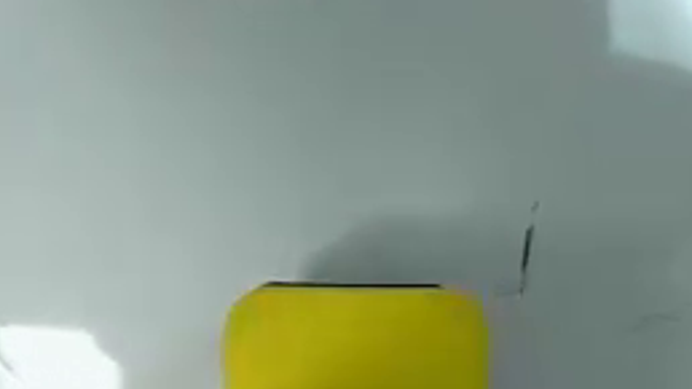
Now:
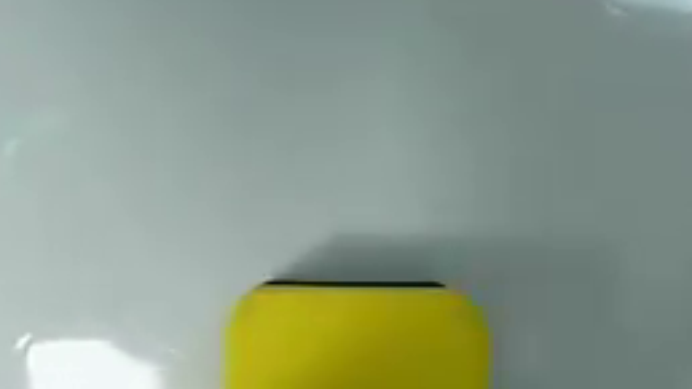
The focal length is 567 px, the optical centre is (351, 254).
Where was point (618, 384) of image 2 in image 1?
out of view
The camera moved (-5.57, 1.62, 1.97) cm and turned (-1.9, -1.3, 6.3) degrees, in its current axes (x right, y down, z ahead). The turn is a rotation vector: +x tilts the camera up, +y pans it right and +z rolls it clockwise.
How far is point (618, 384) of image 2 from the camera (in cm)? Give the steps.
Match in image 1: out of view, so can't triangulate
Estimated depth ≈ 12.7 cm
